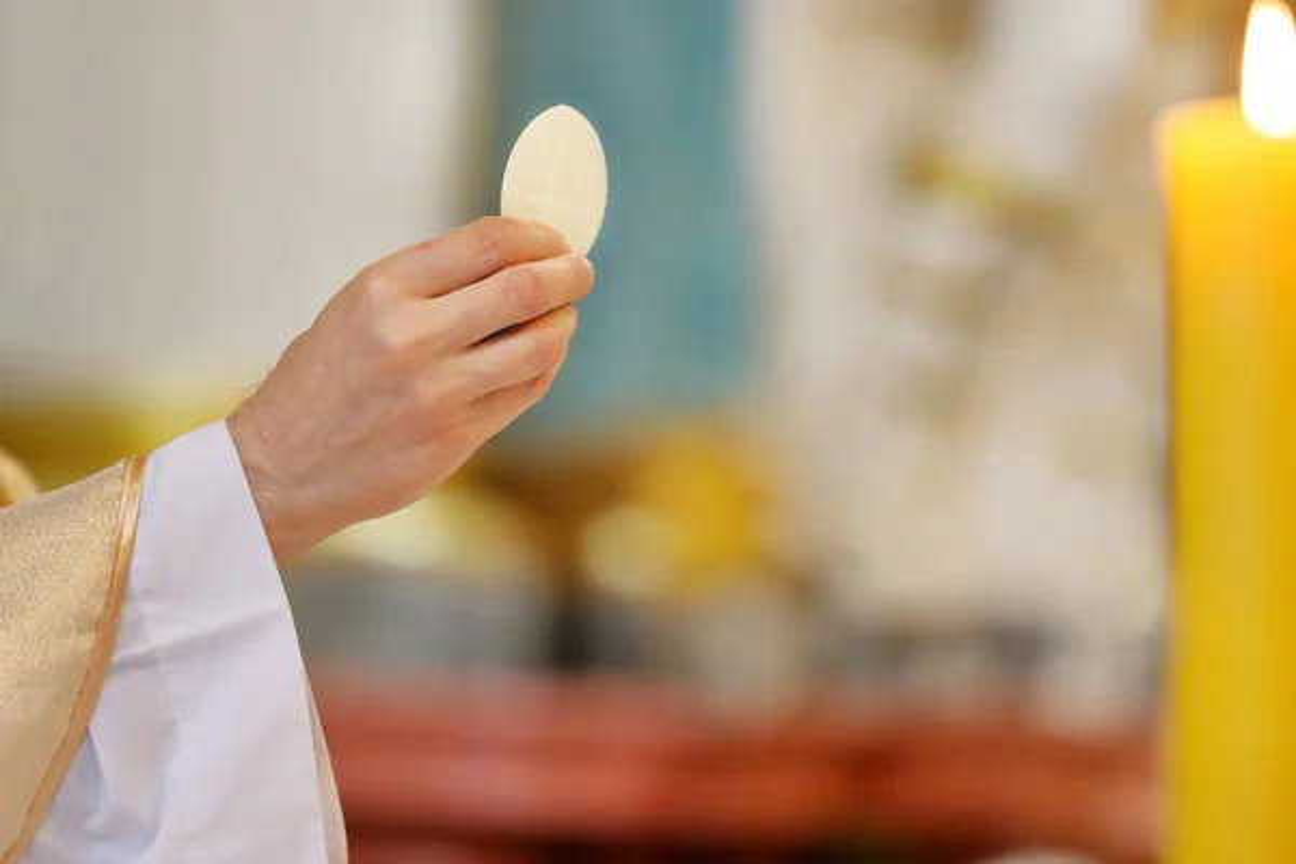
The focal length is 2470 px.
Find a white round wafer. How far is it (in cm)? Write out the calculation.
Pixel: (558, 178)
Edge pixels: (549, 109), (573, 251)
Size in pixels = √((573 - 549)² + (251 - 109)²) = 144 px
Physical size ≈ 6.2 cm
Depth = focal length · physical size / size in pixels = 2470 · 6.2 / 144 = 106.3 cm
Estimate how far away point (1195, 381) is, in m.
0.919
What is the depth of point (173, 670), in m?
1.129
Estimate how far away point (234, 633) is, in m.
1.126
